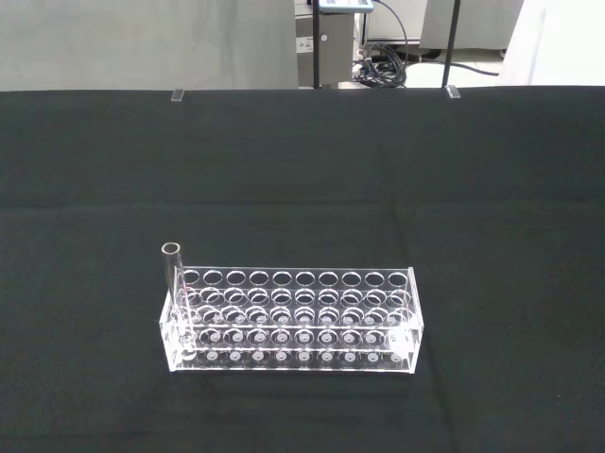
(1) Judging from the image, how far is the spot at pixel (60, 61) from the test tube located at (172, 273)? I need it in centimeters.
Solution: 107
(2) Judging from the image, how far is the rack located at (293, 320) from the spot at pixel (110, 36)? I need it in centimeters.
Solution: 108
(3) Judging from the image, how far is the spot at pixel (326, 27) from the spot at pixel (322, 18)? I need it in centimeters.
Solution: 4
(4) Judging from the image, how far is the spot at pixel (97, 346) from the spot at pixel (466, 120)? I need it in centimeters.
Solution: 68
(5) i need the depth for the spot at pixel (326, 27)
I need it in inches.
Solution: 84
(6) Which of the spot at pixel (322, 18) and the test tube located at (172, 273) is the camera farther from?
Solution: spot at pixel (322, 18)
